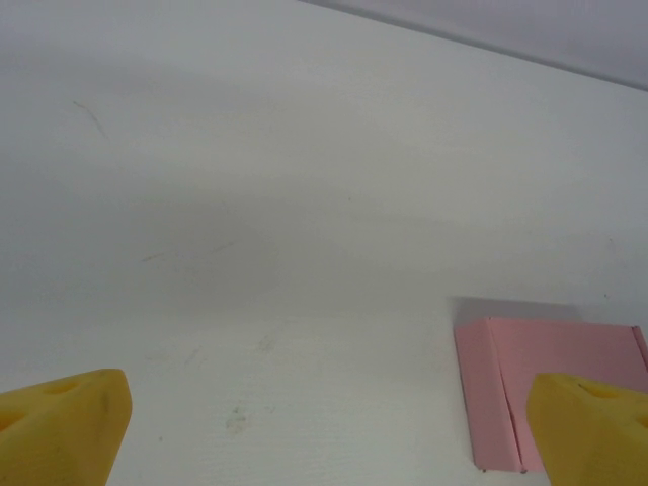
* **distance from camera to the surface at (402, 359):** 29.6 centimeters
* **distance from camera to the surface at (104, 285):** 25.8 centimeters
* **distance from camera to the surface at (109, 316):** 25.1 centimeters
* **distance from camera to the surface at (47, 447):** 6.9 centimeters
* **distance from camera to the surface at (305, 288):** 29.8 centimeters
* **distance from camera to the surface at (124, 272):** 26.5 centimeters
